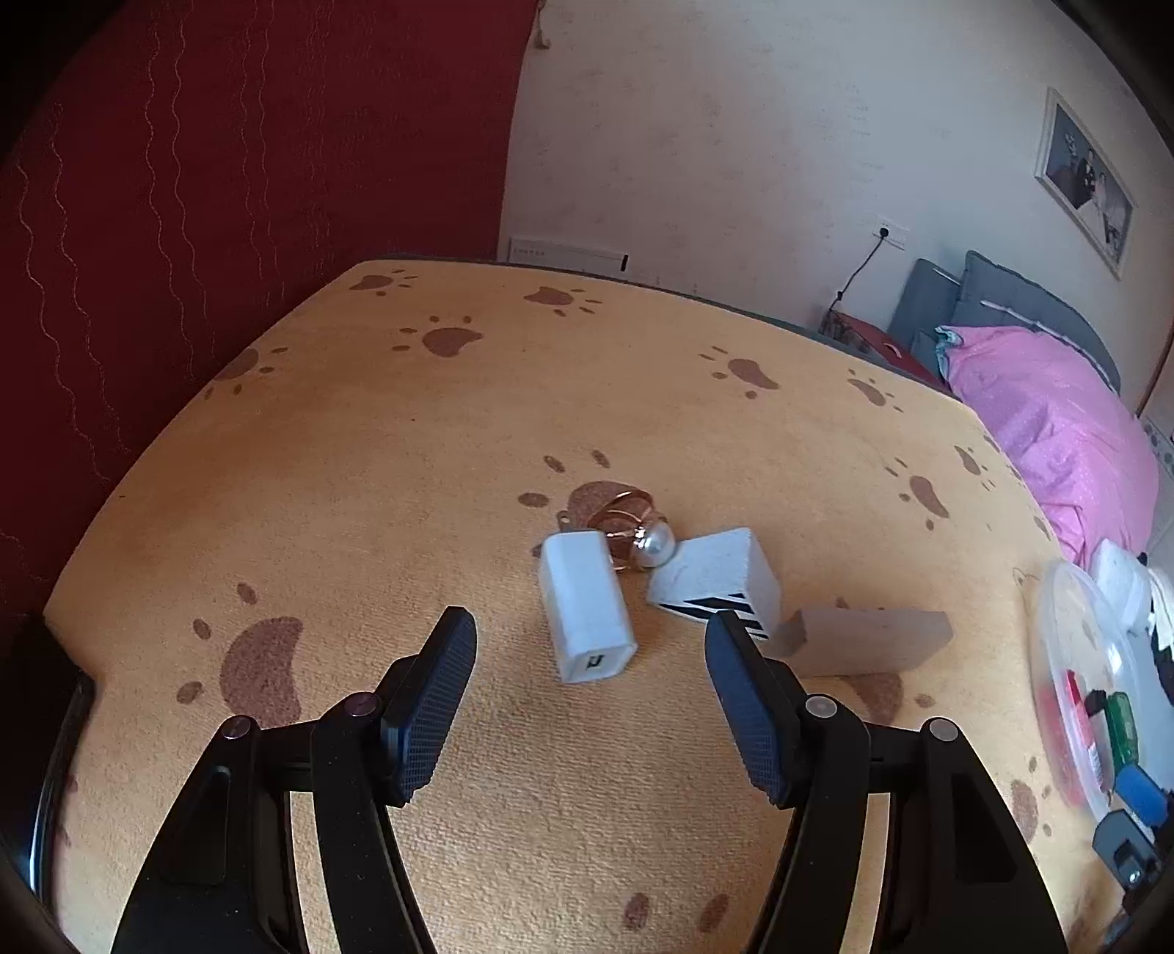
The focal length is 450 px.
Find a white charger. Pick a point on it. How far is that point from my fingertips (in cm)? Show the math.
Where the fingertips would meet: at (587, 617), depth: about 13.1 cm
White charger: at (585, 606), depth: about 13.3 cm
Ahead = object depth - fingertip depth = 13.3 - 13.1 = 0.2 cm
Right of the fingertips: about 0.0 cm
Down from the fingertips: about -0.3 cm
Straight-line distance = sqrt(ahead^2 + right^2 + down^2) = sqrt(0.2^2 + 0.0^2 + (-0.3)^2) = 0.4 cm
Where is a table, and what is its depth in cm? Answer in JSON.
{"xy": [367, 470], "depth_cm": 19.2}
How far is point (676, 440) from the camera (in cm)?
24.4
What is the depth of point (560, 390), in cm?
25.9
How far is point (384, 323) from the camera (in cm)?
29.0
